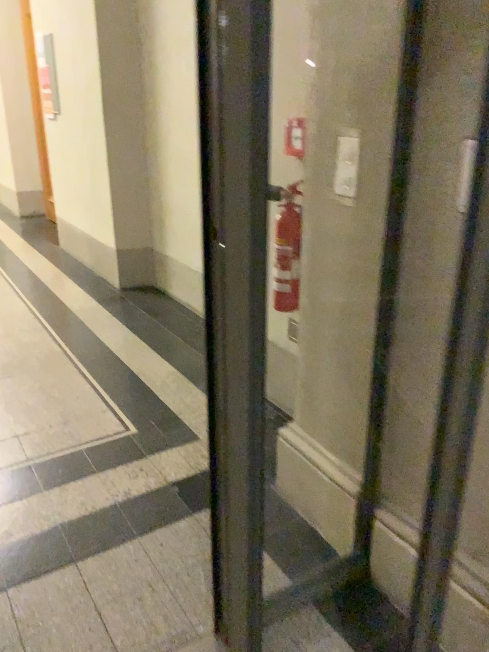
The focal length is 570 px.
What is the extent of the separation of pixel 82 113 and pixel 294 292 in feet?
9.81

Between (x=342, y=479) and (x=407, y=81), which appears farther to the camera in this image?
(x=342, y=479)

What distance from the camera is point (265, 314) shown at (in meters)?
0.97

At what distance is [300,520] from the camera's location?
6.43ft

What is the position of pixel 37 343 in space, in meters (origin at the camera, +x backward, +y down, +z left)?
(-3.36, 0.10, 1.22)

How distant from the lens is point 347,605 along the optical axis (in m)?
1.58

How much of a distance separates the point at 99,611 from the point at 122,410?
114cm

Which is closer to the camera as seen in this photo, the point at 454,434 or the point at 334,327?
the point at 454,434

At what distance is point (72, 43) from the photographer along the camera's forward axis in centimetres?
429

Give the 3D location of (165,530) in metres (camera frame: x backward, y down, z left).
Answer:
(-1.88, 0.67, 0.26)

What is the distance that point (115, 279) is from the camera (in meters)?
4.45

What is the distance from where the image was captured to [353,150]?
1.46 m

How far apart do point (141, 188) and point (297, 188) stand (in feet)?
7.19

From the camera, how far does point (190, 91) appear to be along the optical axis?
342 cm

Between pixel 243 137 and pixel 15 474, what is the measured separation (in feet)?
5.72

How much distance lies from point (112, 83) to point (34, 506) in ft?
10.0

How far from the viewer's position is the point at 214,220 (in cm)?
110

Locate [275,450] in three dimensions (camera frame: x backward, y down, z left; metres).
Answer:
(-1.97, 0.43, -0.11)

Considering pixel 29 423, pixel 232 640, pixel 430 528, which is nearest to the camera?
pixel 430 528

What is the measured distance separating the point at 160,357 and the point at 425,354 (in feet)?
6.61

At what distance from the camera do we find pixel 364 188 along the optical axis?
145 cm

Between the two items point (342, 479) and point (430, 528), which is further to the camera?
point (342, 479)

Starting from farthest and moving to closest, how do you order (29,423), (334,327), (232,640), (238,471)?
(29,423) → (334,327) → (232,640) → (238,471)
